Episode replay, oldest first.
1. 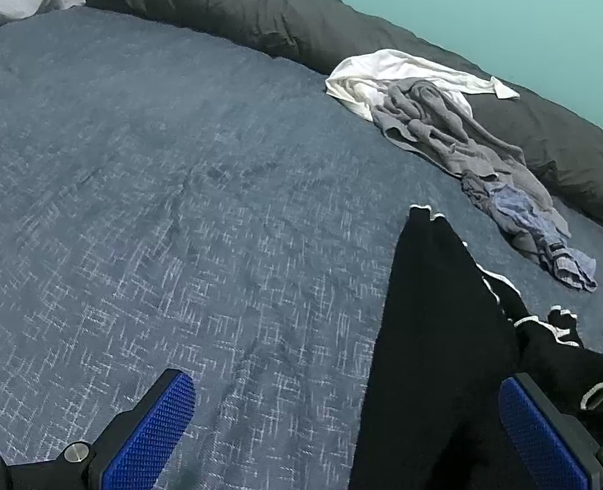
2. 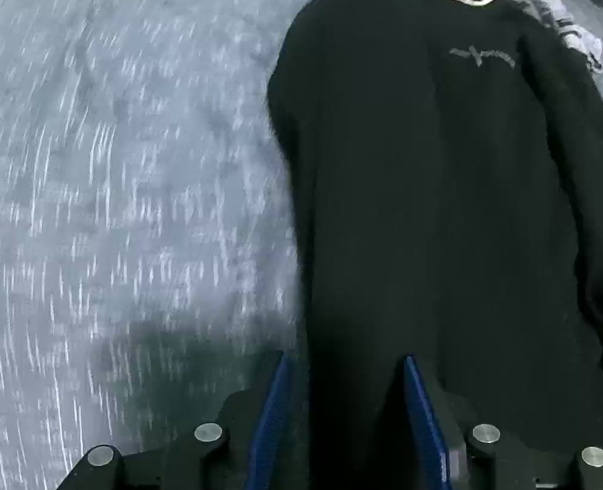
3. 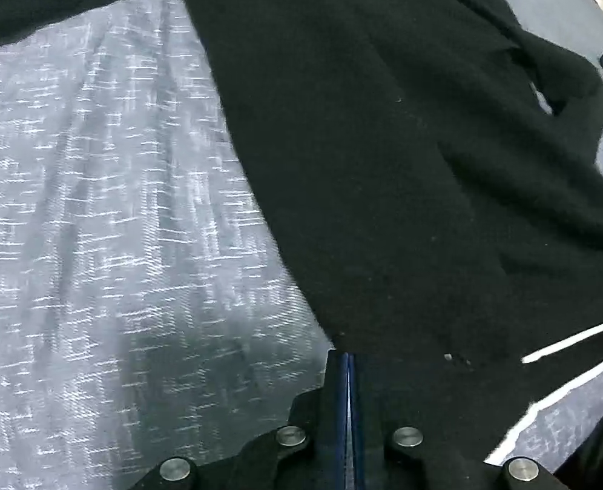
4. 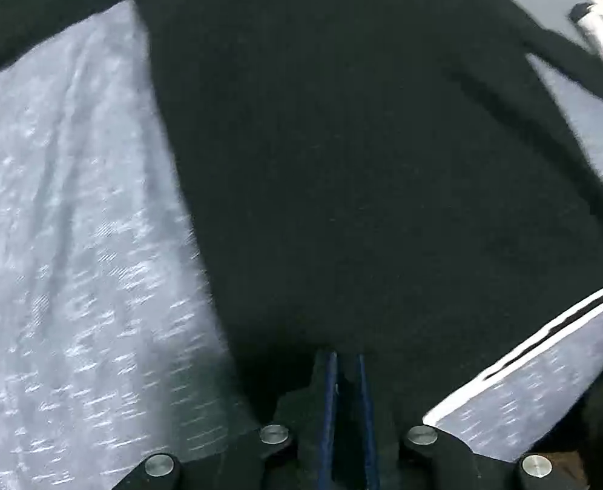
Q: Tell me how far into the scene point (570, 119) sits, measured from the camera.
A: 37.1 centimetres
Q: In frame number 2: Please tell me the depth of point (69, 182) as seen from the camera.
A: 14.7 centimetres
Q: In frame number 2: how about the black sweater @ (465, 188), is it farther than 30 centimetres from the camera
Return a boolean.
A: false
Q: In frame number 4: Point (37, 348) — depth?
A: 14.8 centimetres
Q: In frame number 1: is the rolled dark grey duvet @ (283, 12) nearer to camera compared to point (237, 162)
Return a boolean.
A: false
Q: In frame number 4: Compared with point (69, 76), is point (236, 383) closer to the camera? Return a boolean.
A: true
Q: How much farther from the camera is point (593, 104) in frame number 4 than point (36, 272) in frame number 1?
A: 20.4 centimetres
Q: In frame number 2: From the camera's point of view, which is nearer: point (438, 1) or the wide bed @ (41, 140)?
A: the wide bed @ (41, 140)
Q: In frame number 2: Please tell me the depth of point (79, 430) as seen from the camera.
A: 11.5 centimetres
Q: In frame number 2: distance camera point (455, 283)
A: 17.8 centimetres
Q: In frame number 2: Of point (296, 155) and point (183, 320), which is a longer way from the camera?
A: point (296, 155)
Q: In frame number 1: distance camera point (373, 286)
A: 33.9 centimetres
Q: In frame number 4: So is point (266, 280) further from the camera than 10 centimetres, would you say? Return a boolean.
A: true
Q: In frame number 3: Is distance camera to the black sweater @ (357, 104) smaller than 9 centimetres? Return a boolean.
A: false
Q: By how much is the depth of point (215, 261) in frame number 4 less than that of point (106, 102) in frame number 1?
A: 23.2 centimetres
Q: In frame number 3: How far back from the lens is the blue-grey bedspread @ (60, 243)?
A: 14.9 centimetres
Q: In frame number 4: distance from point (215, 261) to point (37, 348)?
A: 10.6 centimetres
